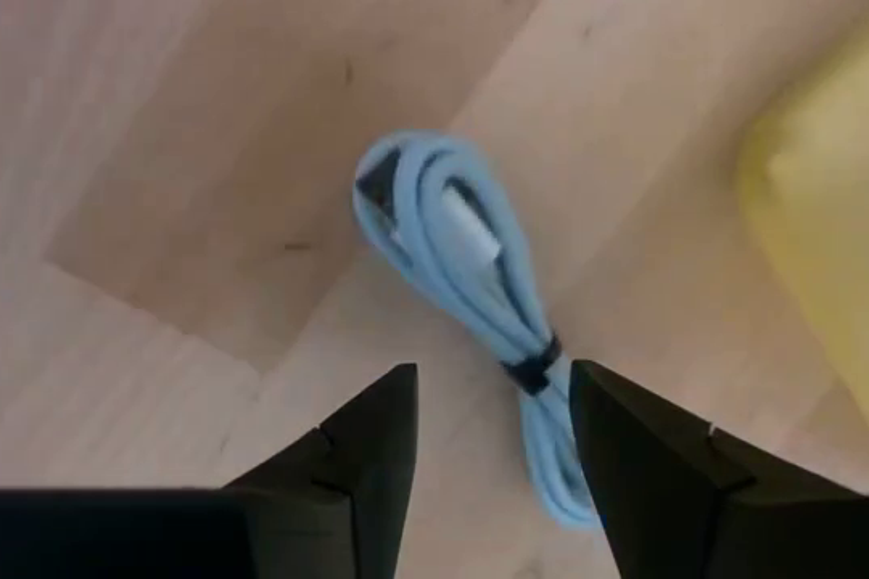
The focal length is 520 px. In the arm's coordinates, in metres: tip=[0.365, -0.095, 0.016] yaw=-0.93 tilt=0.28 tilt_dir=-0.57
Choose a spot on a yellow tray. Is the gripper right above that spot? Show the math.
Yellow tray: at (868, 225)
Going straight down, the gripper lands at: (460, 345)
Offset right in the picture ≈ 0.119 m
Offset up in the picture ≈ 0.027 m
Picture right, in the arm's axes = (cos(yaw), sin(yaw)) = (cos(-0.93), sin(-0.93)) = (0.598, -0.802)
Picture up, in the arm's axes = (-sin(yaw), cos(yaw)) = (0.802, 0.598)
Move = offset right · picture right + offset up · picture up = 0.119 · (0.598, -0.802) + 0.027 · (0.802, 0.598) = (0.093, -0.079) m
New position = tip + move = (0.365, -0.095) + (0.093, -0.079) = (0.458, -0.174) m
Distance to move = √(0.093² + (-0.079)²) = 0.122 m
Lined up (within 0.02 m)? 0.122 ≥ 0.02, so no
